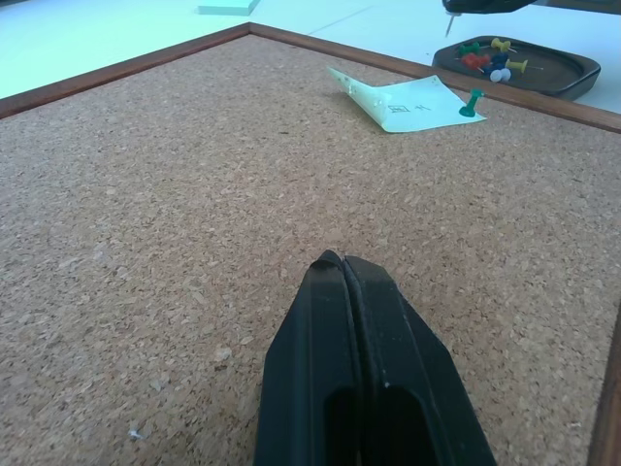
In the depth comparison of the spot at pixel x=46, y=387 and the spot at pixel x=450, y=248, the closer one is the spot at pixel x=46, y=387.
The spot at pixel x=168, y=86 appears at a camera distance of 0.215 m.
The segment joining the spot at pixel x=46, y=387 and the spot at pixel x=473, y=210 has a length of 0.139 m.
